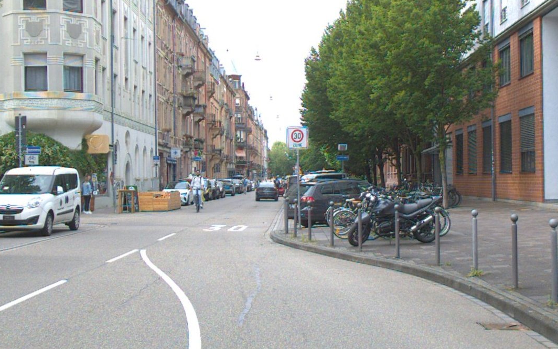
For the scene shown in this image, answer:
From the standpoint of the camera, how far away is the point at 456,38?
1312 inches

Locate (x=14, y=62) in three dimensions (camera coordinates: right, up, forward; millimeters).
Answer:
(-12391, 5023, 39617)

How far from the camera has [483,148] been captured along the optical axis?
142ft

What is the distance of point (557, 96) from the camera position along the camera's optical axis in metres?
32.9

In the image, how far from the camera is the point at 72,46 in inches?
1584

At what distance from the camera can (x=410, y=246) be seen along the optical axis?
1755 cm

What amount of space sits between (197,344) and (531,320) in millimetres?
3796

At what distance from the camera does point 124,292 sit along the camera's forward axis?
11797mm

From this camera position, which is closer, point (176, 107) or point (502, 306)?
point (502, 306)

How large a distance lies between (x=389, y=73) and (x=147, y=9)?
30.8 m

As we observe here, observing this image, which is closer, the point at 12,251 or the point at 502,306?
the point at 502,306

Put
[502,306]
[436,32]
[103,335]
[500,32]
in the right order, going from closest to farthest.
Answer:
1. [103,335]
2. [502,306]
3. [436,32]
4. [500,32]

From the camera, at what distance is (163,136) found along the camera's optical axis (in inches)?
2628

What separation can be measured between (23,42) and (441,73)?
19.4 metres

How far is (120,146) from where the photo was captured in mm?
50705

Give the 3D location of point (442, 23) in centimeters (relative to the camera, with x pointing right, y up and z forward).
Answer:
(640, 562, 3333)

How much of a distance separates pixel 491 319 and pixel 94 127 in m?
34.3

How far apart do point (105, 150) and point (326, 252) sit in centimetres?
2561

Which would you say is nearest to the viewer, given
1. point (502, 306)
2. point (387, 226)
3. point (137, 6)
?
point (502, 306)

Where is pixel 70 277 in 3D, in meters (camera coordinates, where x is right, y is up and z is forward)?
(-3.38, -1.59, 13.65)

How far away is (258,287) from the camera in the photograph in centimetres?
1252

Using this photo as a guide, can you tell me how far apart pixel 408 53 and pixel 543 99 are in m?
5.68
